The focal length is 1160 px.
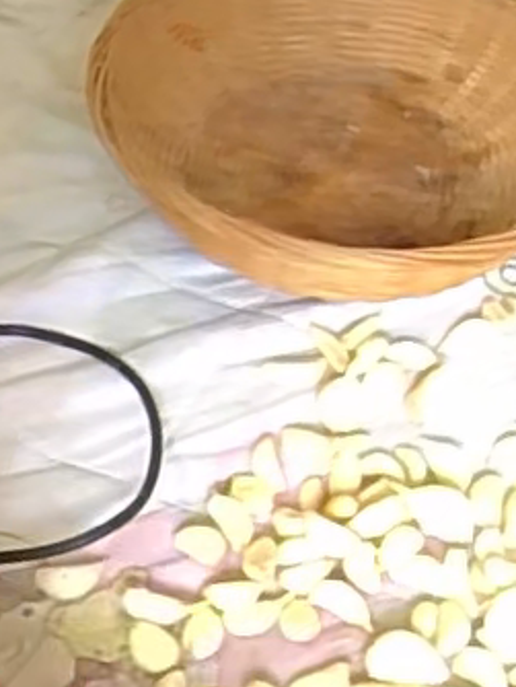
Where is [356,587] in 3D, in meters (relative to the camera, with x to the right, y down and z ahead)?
(0.039, 0.094, 0.469)

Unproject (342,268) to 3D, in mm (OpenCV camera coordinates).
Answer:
(36, -32, 493)

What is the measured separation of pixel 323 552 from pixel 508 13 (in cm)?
32.5

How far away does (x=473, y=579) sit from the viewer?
468mm

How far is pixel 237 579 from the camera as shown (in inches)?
18.42

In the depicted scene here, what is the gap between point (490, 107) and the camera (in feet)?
2.08

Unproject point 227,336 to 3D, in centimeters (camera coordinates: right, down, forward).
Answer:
(-1.4, -0.4, 54.0)

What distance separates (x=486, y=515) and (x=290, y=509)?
3.13 inches

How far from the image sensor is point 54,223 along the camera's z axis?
0.58 meters

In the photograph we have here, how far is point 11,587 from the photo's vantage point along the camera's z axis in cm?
46.6

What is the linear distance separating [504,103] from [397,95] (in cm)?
6.1

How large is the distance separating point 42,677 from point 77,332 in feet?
0.53

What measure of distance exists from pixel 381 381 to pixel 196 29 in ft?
0.79

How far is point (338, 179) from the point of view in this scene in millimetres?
613

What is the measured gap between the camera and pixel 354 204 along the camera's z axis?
0.60 metres

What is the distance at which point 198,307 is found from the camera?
1.818ft

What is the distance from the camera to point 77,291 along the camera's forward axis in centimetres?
55.2

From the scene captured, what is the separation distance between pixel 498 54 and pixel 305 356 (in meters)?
0.22
